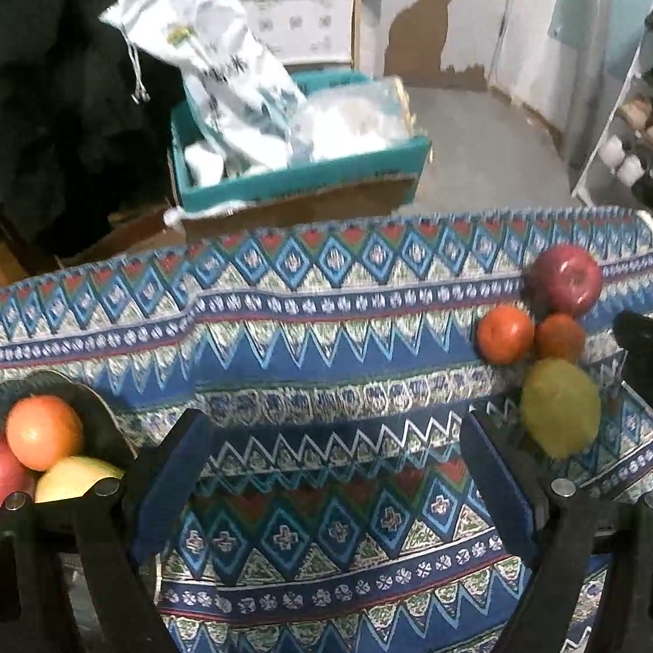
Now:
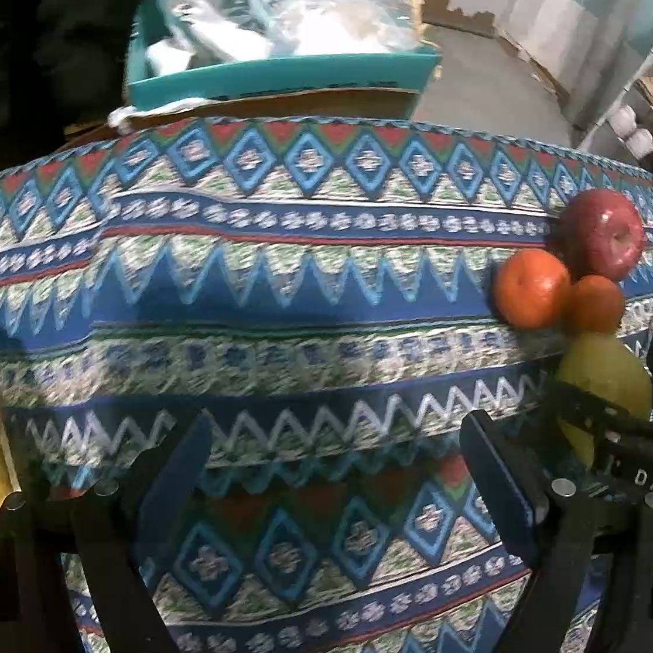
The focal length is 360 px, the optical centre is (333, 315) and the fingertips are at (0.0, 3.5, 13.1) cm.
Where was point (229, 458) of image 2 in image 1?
[298, 465]
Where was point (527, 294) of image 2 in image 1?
[499, 339]
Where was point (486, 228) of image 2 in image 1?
[471, 293]
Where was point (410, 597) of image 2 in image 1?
[431, 565]
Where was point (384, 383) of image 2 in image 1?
[400, 412]
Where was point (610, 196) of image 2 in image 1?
[566, 249]
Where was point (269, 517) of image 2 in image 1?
[327, 503]
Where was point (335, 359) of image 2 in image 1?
[364, 398]
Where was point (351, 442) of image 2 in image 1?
[380, 452]
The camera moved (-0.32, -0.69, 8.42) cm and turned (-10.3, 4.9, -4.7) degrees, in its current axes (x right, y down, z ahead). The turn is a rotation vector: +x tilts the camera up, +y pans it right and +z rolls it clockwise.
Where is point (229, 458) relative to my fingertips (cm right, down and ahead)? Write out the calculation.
In image 1: (298, 465)
Lens distortion: significant, but it mostly cancels in the depth
Without the rotation = (298, 465) rotated by (10.3, -4.9, 4.7) degrees = (260, 391)
Disparity in y = 391 − 458 = -67 px
Pixels from centre = 391 − 315 = 76 px
Depth = (focal length × move down − pixels from centre × move ahead) ÷ disparity = (360 × (-0.69) − 76 × 8.42) ÷ (-67) = (-248.4 − 639.92) ÷ (-67) = -888.32 ÷ (-67) = 13.3 cm
Right of the camera ≈ -4.2 cm
Down from the camera ≈ 5.8 cm
Offset = (right, down, depth) − fingertips = (-4.2, 5.8, 13.3) − (0.0, 3.5, 13.1) = (-4.2, 2.3, 0.2) cm
Would closing now pinch that exact spot? no
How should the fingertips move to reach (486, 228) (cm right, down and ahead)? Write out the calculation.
In image 1: (471, 293)
Lens distortion: too large to triangulate
Depth by eye ≈ 22.0 cm
Right of the camera ≈ 10.3 cm
Down from the camera ≈ -5.8 cm
Offset = (right, down, depth) − fingertips = (10.3, -5.8, 22.0) − (0.0, 3.5, 13.1) = (10.3, -9.3, 8.9) cm
Would closing now pinch that exact spot? no
